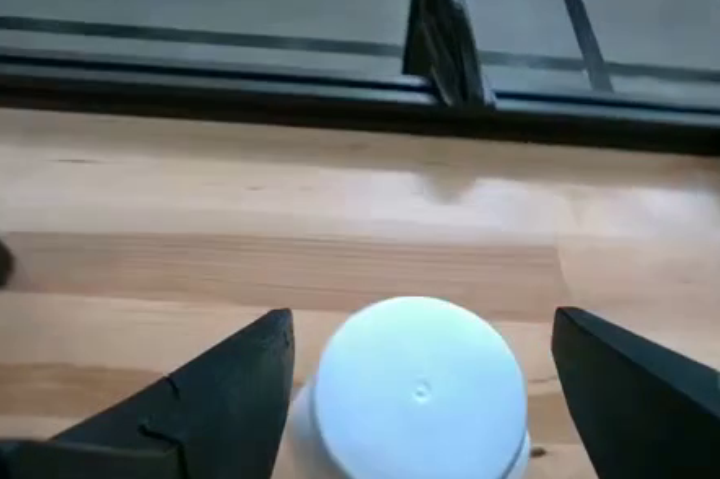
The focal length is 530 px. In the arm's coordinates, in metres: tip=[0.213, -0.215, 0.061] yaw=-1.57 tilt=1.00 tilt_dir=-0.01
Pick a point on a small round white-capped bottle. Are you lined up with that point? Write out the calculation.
Small round white-capped bottle: pixel (419, 406)
Spot straight below the gripper: (429, 343)
Error right in the picture ≈ -0.003 m
Error up in the picture ≈ -0.014 m
Picture right, in the arm's axes = (cos(yaw), sin(yaw)) = (cos(-1.57), sin(-1.57)) = (0.001, -1.000)
Picture up, in the arm's axes = (-sin(yaw), cos(yaw)) = (1.000, 0.001)
Move = error right · picture right + error up · picture up = -0.003 · (0.001, -1.000) + (-0.014) · (1.000, 0.001) = (-0.014, 0.003) m
Target = tip + move = (0.213, -0.215) + (-0.014, 0.003) = (0.199, -0.212) m
Distance to move = √((-0.014)² + 0.003²) = 0.014 m
Lined up (within 0.02 m)? 0.014 < 0.02, so yes
